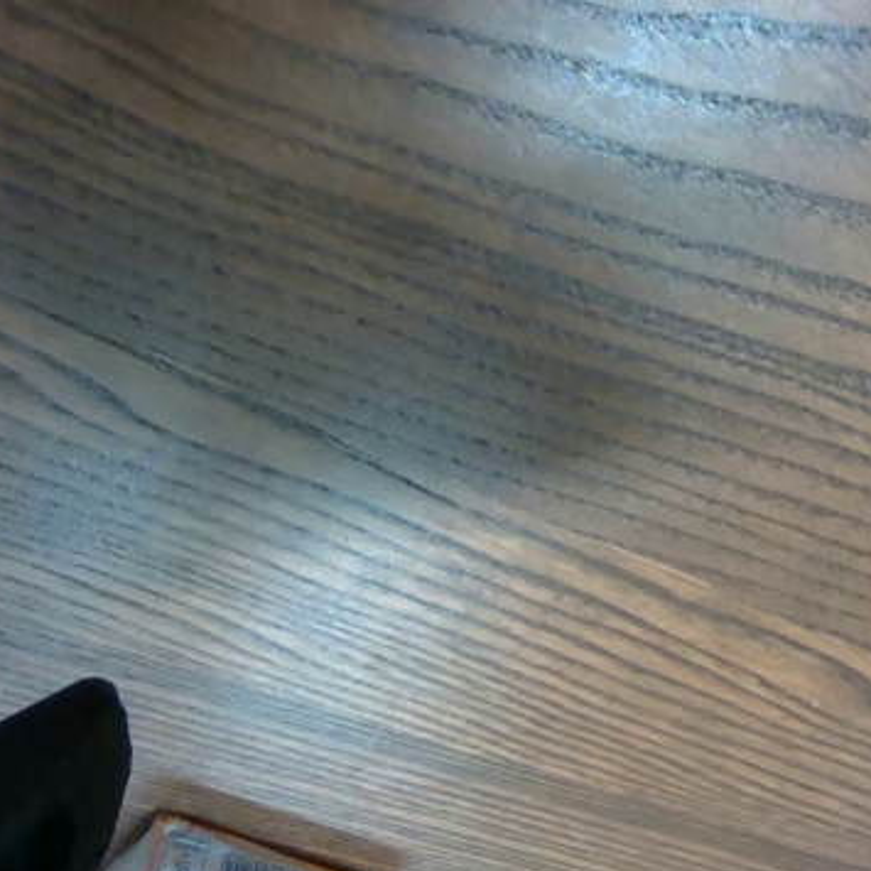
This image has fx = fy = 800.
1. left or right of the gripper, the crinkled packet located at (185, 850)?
left
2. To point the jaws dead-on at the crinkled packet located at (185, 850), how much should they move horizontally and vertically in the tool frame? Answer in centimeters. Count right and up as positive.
[-8.9, -11.3]
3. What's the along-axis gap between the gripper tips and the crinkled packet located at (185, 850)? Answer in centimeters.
6.7
